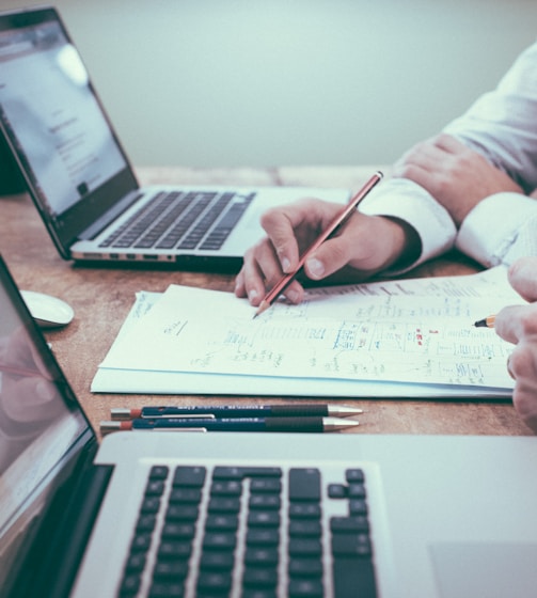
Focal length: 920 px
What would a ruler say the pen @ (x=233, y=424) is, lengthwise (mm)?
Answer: 139 millimetres
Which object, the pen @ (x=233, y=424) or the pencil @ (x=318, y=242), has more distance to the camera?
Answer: the pencil
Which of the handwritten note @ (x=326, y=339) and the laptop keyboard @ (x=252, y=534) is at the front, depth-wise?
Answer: the laptop keyboard
